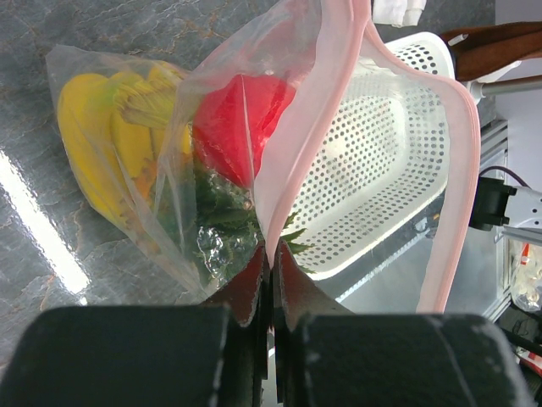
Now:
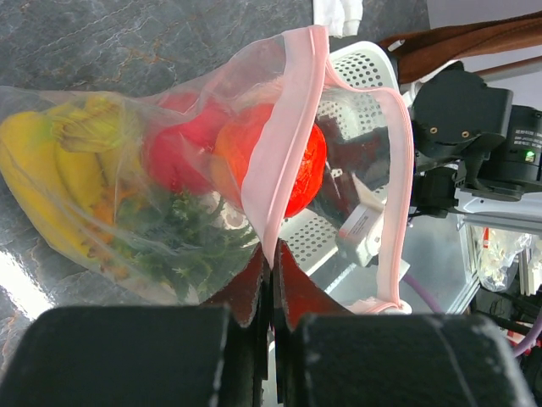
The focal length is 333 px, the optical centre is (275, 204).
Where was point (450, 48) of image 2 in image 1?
[520, 46]
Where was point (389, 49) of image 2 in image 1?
[450, 43]
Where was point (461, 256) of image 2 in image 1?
[495, 269]
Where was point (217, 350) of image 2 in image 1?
on the gripper
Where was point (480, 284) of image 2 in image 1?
[511, 301]
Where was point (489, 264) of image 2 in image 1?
[524, 282]
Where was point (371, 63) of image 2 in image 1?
[429, 56]
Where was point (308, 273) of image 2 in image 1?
[340, 268]
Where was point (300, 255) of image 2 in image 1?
[332, 249]
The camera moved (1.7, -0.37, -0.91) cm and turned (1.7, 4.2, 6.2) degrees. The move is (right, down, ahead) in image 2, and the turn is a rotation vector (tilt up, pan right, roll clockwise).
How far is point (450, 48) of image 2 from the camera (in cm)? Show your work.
Match in image 1: (520, 46)
Lens distortion: small
Without the rotation = (520, 46) rotated by (-1.7, -4.2, -6.2) degrees = (465, 42)
Parallax in x = 465 − 450 = 15 px
Pixels from centre = 465 − 275 = 190 px
Depth = (focal length × move right − pixels from centre × move ahead) ÷ parallax = (333 × 1.7 − 190 × (-0.91)) ÷ 15 = (566.1 − (-172.9)) ÷ 15 = 739 ÷ 15 = 49.3 cm
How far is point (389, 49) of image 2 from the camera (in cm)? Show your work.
Match in image 1: (450, 43)
Lens distortion: small
Without the rotation = (450, 43) rotated by (-1.7, -4.2, -6.2) degrees = (401, 44)
Parallax in x = 401 − 389 = 12 px
Pixels from centre = 401 − 275 = 126 px
Depth = (focal length × move right − pixels from centre × move ahead) ÷ parallax = (333 × 1.7 − 126 × (-0.91)) ÷ 12 = (566.1 − (-114.66)) ÷ 12 = 680.76 ÷ 12 = 56.7 cm
